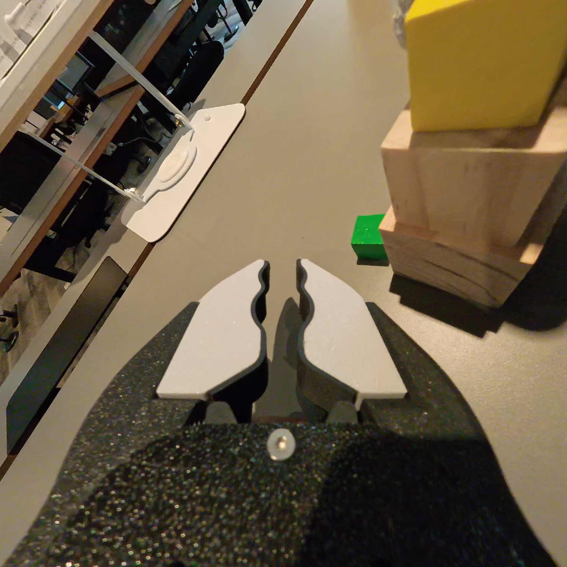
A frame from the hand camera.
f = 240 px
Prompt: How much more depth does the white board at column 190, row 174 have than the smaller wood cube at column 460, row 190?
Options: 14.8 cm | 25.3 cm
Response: 25.3 cm

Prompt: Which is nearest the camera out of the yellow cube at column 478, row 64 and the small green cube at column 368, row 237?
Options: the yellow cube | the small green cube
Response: the yellow cube

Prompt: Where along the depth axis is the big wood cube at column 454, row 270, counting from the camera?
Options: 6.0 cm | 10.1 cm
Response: 10.1 cm

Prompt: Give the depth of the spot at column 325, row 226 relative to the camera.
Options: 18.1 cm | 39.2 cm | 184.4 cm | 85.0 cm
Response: 18.1 cm

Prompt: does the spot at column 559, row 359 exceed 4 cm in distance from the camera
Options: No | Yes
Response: Yes

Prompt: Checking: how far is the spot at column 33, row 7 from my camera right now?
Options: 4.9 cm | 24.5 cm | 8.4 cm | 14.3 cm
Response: 24.5 cm

